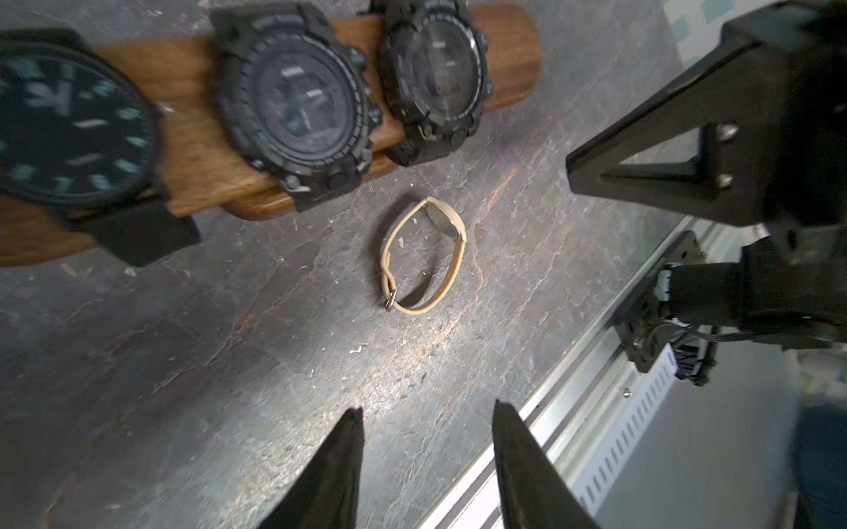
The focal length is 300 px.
To make more packing room between the gripper and the black watch seen at (80, 136), which direction should the black watch seen at (80, 136) be pushed, as seen from the camera, right or left?

left

To shift a digital zoom from framing the beige watch seen at (442, 214) to framing the black watch seen at (80, 136), which horizontal direction must the view pan in the image, right or left?

left

